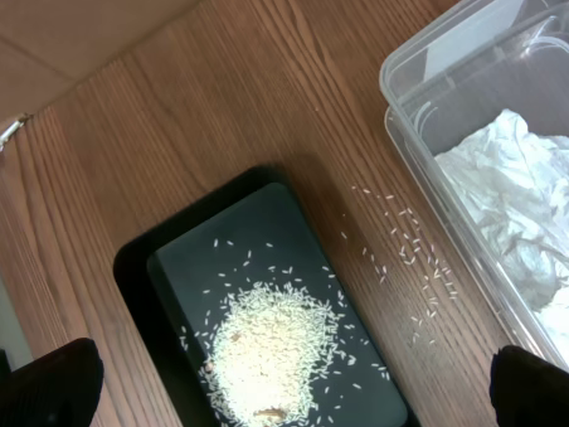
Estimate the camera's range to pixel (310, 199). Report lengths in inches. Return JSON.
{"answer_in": 15.2}
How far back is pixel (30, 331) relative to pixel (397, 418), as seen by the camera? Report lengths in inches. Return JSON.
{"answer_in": 3.9}
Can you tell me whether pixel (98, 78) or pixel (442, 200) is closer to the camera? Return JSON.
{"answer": "pixel (442, 200)"}
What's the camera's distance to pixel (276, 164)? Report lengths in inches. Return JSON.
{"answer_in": 15.6}
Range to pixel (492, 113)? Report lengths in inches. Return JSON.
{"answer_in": 13.8}
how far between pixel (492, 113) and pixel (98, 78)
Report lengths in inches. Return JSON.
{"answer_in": 15.8}
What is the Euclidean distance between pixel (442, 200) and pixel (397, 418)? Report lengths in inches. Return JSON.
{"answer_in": 7.7}
